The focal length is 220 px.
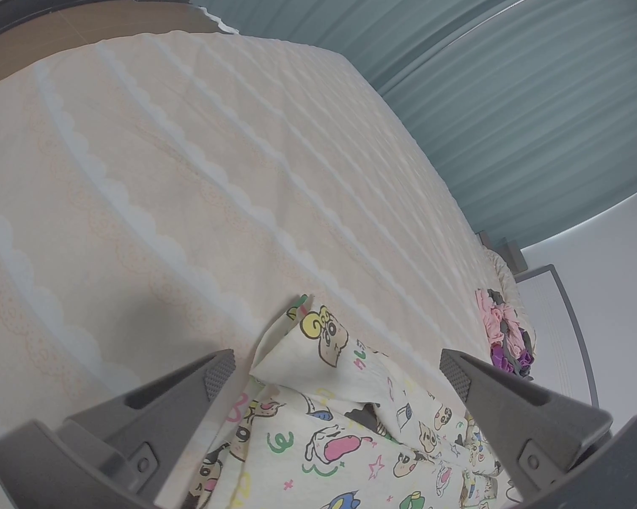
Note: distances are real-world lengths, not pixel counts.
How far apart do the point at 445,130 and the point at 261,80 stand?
1.347m

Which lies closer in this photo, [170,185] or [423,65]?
[170,185]

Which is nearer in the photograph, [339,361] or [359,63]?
[339,361]

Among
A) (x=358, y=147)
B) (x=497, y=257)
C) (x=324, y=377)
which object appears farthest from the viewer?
(x=497, y=257)

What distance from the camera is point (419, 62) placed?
0.917 m

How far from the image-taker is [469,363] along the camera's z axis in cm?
6.6

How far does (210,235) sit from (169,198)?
0.135 feet

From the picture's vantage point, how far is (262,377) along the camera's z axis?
0.129 m

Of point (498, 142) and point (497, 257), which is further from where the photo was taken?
point (497, 257)

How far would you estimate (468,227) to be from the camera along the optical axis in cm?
109.1

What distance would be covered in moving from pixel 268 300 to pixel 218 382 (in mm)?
82

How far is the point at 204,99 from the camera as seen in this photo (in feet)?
0.641

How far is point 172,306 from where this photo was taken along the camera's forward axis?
0.120 m

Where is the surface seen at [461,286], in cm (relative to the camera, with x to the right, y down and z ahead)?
(39.0, 9.1, 52.7)

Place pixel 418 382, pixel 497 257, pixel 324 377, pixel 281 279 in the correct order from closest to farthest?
pixel 324 377 → pixel 281 279 → pixel 418 382 → pixel 497 257

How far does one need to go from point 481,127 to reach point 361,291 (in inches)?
59.45

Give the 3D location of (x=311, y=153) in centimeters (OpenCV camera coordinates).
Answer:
(-1.2, -13.8, 28.5)

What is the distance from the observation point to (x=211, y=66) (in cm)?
22.1

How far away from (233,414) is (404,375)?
0.623 feet

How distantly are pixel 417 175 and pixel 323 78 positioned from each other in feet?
1.367

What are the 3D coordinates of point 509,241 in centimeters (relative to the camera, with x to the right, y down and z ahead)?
(168.8, -10.3, 152.6)

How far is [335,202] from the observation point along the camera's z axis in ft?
0.900

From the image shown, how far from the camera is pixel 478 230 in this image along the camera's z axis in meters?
1.584
